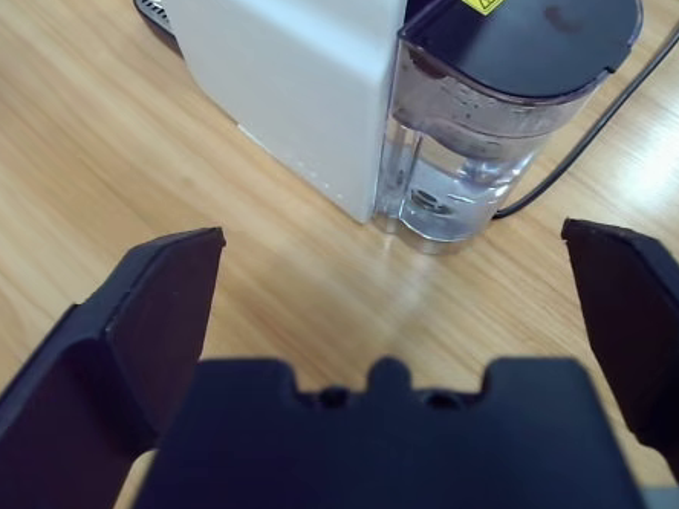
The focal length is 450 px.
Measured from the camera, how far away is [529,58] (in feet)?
0.531

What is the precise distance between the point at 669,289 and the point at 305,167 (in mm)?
259

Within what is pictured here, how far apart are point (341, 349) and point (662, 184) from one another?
11.12 inches

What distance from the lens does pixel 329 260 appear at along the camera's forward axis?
0.311 m

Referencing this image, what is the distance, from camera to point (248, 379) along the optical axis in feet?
0.190

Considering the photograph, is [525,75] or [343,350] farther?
[343,350]

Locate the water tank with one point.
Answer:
(474, 162)

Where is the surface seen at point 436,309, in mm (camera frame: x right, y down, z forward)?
(65, 37, 299)

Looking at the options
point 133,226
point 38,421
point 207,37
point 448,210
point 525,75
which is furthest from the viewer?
point 133,226

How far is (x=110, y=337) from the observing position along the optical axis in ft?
0.251

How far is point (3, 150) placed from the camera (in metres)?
0.341

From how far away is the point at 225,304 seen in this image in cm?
30.0

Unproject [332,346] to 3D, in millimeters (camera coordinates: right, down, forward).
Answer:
(-4, 58, 290)

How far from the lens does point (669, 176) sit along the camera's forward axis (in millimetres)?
337

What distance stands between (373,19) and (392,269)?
0.568ft

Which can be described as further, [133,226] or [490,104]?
[133,226]

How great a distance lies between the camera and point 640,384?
81mm

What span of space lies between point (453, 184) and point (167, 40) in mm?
283
